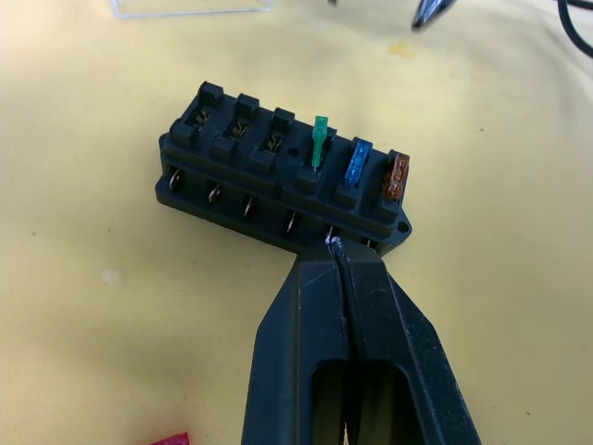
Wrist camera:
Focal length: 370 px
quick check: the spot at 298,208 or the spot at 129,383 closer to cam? the spot at 129,383
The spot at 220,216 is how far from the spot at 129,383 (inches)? 2.5 in
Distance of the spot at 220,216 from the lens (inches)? 5.6 in
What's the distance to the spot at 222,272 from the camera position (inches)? 5.5 in
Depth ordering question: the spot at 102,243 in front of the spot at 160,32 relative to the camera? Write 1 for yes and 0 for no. 1
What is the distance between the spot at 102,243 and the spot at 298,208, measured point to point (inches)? 2.9 in
